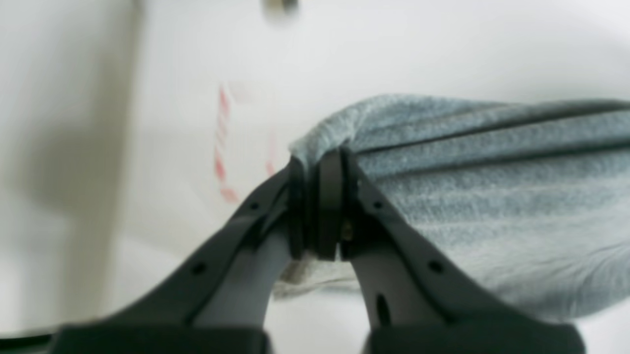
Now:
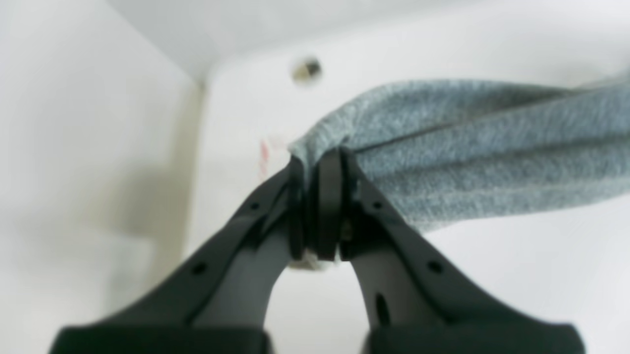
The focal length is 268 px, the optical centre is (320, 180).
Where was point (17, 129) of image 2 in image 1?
out of view
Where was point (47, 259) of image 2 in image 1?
out of view
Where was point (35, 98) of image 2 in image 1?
out of view
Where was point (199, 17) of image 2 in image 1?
out of view
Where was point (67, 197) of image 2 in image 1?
out of view
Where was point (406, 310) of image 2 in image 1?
on the gripper
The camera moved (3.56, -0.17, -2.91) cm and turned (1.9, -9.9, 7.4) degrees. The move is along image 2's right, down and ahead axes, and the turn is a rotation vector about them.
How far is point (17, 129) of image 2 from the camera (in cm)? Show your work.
In image 1: out of view, so can't triangulate
Depth by eye ≈ 37.2 cm
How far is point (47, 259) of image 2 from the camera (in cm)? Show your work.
In image 1: out of view, so can't triangulate
Depth by eye ≈ 39.0 cm
